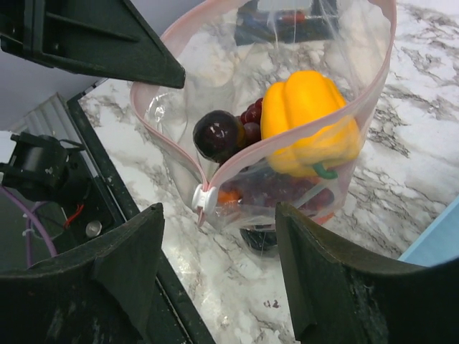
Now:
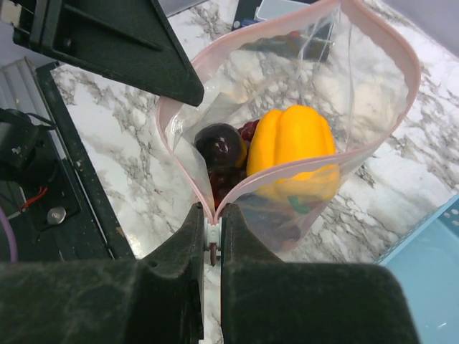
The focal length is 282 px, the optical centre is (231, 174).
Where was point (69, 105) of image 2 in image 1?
[96, 128]
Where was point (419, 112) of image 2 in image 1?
[451, 69]
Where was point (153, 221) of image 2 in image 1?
[182, 223]
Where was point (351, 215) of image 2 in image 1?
[386, 190]
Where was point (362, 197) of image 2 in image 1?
[397, 169]
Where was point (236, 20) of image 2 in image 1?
[239, 18]
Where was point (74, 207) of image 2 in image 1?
[109, 219]
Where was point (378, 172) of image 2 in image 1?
[411, 140]
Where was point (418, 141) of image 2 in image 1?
[455, 99]
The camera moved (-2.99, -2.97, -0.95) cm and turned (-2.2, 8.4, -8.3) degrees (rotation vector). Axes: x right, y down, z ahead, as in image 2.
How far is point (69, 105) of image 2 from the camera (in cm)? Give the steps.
Match in image 1: (96, 128)
Lens distortion: small
Without the rotation = (96, 128) rotated by (2.2, -8.4, 8.3) degrees = (50, 88)
Parallax in x = 50 - 69 = -19 px
Pixels from centre = 50 - 231 = -181 px
Depth = (focal length × move right - pixels from centre × move ahead) / parallax = (282 × (-2.99) - (-181) × (-0.95)) / (-19) = (-843.18 - 171.95) / (-19) = -1015.13 / (-19) = 53.4 cm
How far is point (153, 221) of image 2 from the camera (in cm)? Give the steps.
Match in image 1: (182, 223)
Lens distortion: small
Without the rotation = (182, 223) rotated by (2.2, -8.4, 8.3) degrees = (132, 203)
Parallax in x = 132 - 153 = -21 px
Pixels from centre = 132 - 231 = -99 px
Depth = (focal length × move right - pixels from centre × move ahead) / parallax = (282 × (-2.99) - (-99) × (-0.95)) / (-21) = (-843.18 - 94.05) / (-21) = -937.23 / (-21) = 44.6 cm
